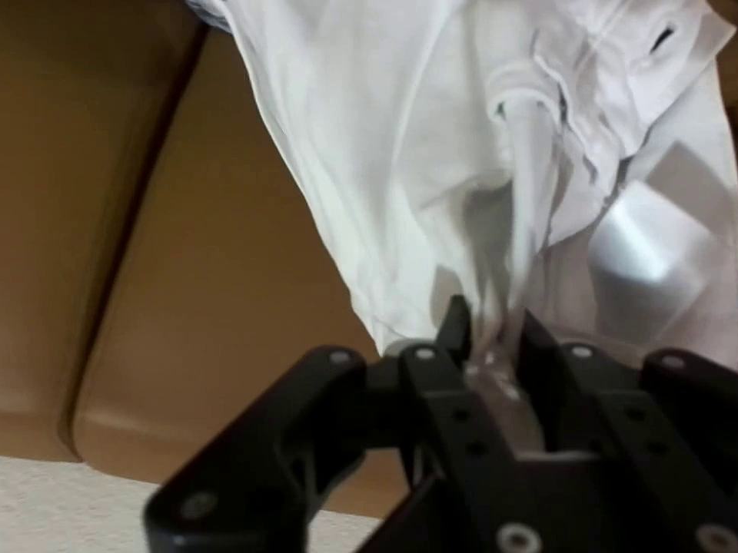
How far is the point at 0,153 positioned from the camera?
1.591ft

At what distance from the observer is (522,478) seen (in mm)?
81

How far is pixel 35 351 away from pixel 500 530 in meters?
0.51

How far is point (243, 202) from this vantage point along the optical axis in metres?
0.51

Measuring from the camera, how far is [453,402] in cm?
10.2

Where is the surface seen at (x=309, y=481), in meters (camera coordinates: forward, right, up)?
(0.101, -0.011, -0.037)

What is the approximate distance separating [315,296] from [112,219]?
0.627 ft

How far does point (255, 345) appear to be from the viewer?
1.601 feet

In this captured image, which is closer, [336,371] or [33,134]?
[336,371]

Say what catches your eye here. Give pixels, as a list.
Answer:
- white shorts (380, 138)

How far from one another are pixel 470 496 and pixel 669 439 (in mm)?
38

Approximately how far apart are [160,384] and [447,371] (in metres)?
0.42

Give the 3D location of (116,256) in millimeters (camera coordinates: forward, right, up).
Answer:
(502, -222, 18)

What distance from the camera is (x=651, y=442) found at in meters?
0.09

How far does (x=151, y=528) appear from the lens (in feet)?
0.26

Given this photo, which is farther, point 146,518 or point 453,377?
point 453,377

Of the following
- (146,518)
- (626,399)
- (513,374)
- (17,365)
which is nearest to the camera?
(146,518)

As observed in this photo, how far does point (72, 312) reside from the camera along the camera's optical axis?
485mm
